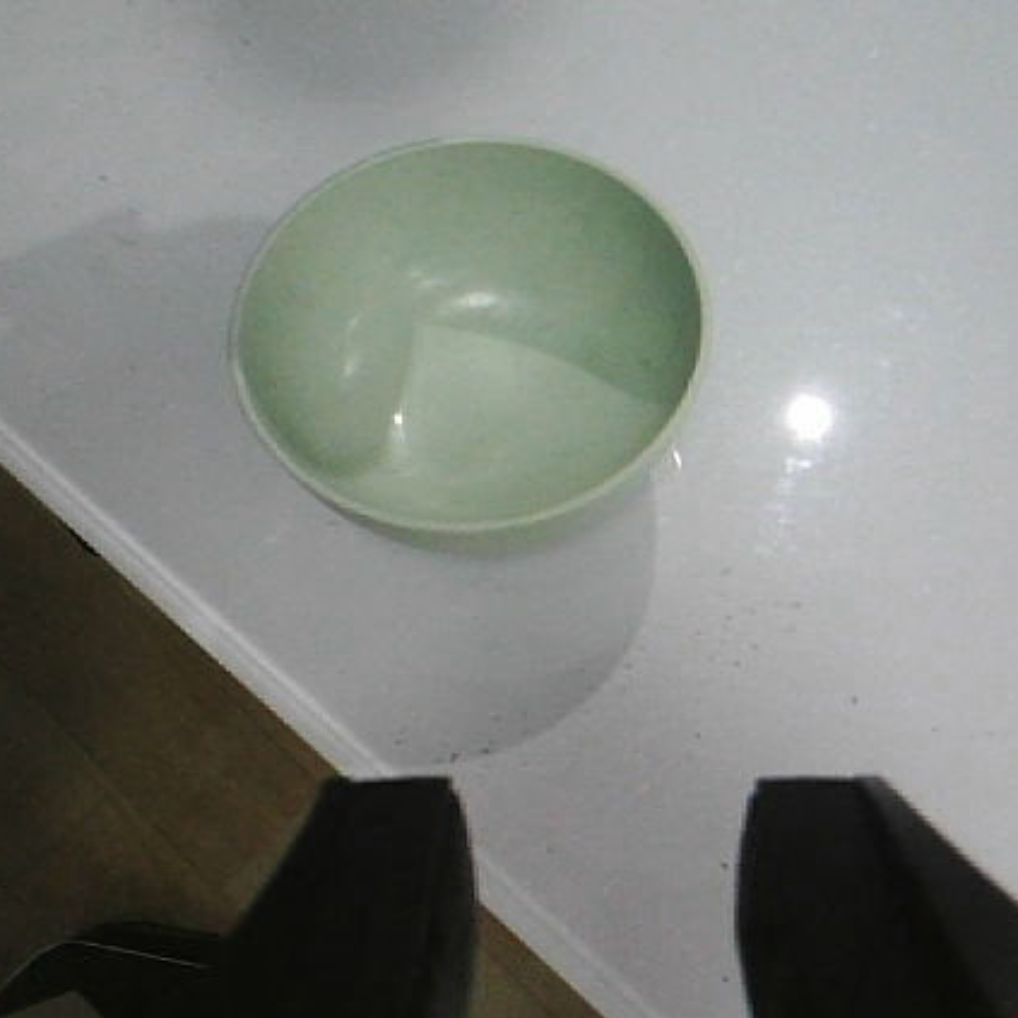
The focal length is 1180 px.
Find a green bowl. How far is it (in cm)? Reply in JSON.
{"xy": [470, 318], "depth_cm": 37.9}
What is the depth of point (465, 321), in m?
0.38
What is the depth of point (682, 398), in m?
0.31
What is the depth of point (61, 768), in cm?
109.7
